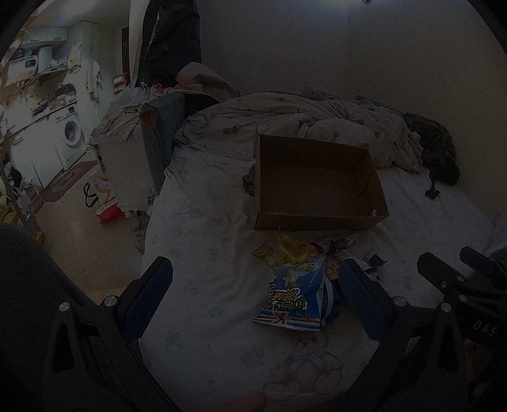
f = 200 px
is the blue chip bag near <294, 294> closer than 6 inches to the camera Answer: no
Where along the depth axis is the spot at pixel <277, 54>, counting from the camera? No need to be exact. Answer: It's roughly 55 inches from the lens.
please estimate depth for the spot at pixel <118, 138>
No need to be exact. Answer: I'd say 27 inches.
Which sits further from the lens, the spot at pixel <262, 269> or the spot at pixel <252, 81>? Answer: My answer is the spot at pixel <252, 81>.
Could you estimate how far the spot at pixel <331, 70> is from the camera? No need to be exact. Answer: Roughly 60 inches.
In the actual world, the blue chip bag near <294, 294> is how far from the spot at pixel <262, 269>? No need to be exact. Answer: Roughly 4 inches.
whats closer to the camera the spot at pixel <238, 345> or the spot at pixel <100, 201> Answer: the spot at pixel <238, 345>
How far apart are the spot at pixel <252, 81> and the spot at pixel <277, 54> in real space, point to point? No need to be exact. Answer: About 15 inches.
